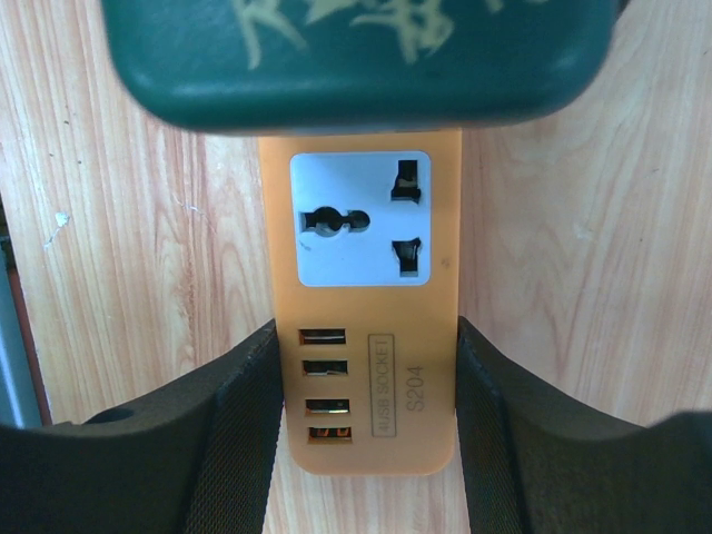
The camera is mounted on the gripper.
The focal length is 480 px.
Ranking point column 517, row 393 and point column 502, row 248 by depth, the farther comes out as point column 502, row 248.
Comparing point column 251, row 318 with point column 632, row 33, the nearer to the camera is point column 632, row 33.
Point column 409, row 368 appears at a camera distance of 5 inches.
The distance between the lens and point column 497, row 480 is 3 inches.
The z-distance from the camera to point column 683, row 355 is 6 inches.
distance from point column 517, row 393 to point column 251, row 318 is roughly 4 inches
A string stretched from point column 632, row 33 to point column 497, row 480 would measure 5 inches.
